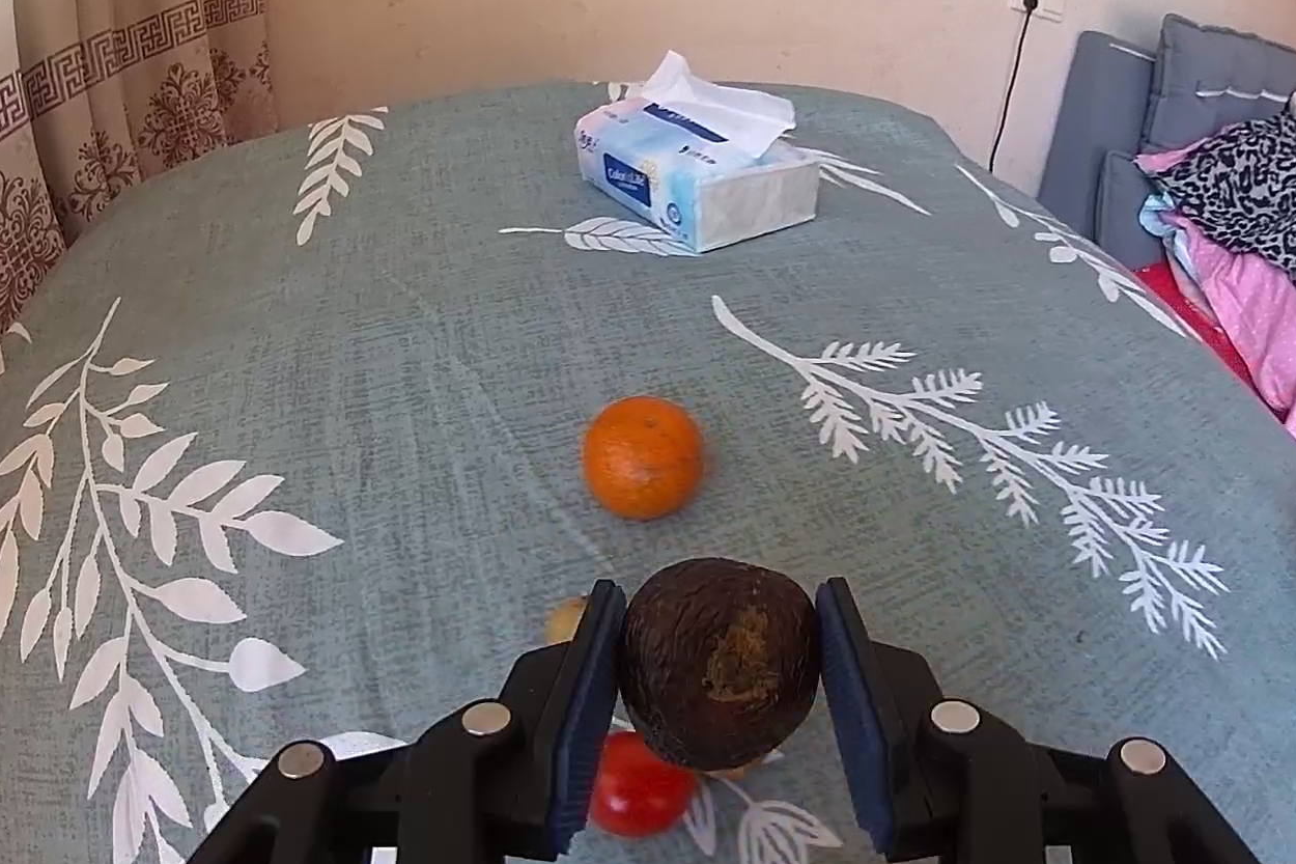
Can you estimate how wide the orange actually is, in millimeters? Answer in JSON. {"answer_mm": 39}
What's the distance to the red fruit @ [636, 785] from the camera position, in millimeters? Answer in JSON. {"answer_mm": 130}
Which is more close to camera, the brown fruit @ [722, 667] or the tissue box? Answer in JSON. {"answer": "brown fruit"}
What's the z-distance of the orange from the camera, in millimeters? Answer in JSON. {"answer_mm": 192}
